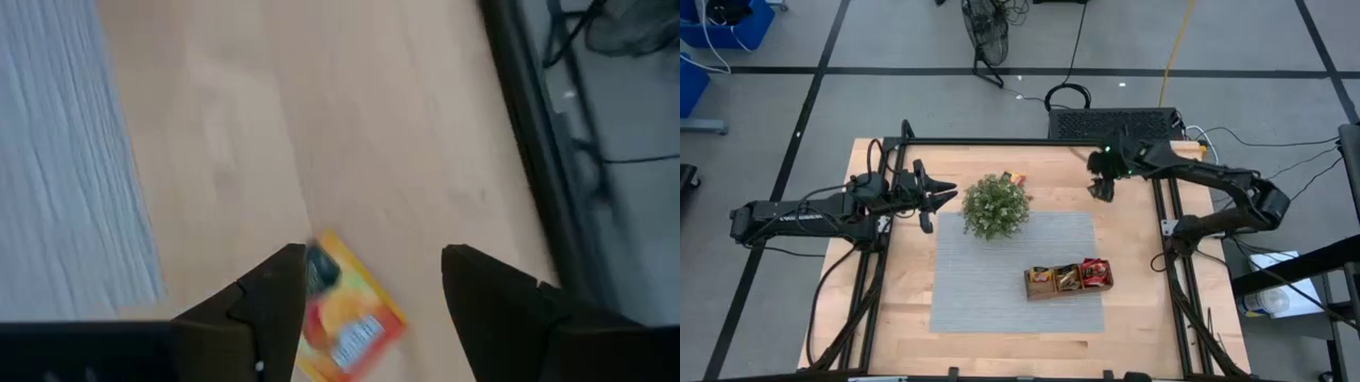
Does pointing the jaws straight at the loose orange tea sachet seen at (345, 317) require an upward or a downward shift in the gripper camera image? down
How far from the camera would you say the loose orange tea sachet seen at (345, 317) is (millimetres)? about 206 mm
Measure the sideways offset of the loose orange tea sachet seen at (345, 317) from the jaws. Measure in millimetres. 8 mm to the left
